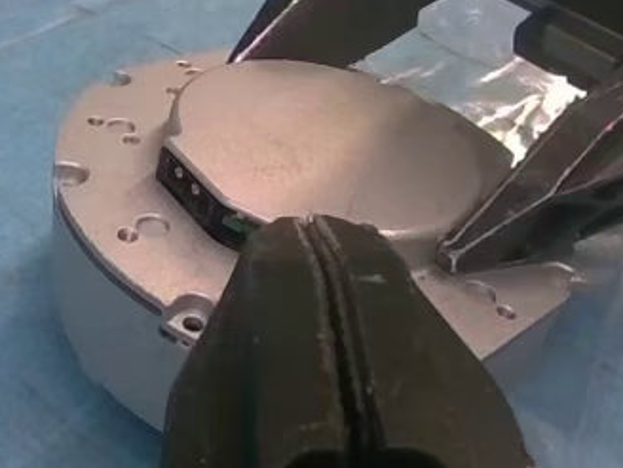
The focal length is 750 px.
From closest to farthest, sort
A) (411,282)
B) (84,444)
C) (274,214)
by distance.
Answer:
(411,282) < (274,214) < (84,444)

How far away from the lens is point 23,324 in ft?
0.47

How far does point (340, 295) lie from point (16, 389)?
8.6 cm

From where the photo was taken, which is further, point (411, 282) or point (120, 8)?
point (120, 8)

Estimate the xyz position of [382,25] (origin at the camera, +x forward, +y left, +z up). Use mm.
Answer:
(167, -16, 46)

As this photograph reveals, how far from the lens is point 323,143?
0.13 m

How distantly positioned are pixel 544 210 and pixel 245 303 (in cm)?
5.8

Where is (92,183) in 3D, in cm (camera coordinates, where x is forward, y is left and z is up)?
(11.7, 3.5, 0.8)

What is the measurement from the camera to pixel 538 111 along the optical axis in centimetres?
23.7

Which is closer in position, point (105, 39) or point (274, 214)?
point (274, 214)

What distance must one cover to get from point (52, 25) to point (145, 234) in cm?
14.5

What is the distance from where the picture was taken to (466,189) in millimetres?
125

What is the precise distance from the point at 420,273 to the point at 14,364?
0.08 m

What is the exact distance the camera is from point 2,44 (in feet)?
0.71

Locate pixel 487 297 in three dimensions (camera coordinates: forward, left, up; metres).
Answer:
(0.114, -0.025, -0.009)

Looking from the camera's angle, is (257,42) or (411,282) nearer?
(411,282)

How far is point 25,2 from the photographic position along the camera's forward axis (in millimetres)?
236

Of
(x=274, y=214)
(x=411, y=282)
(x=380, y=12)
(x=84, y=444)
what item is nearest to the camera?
(x=411, y=282)

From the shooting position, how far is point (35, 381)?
0.446 feet

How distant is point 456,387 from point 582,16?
11.8cm

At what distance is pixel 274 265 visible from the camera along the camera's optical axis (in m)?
0.08

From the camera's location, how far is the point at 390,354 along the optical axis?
6.8cm

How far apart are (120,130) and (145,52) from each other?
10.5 cm
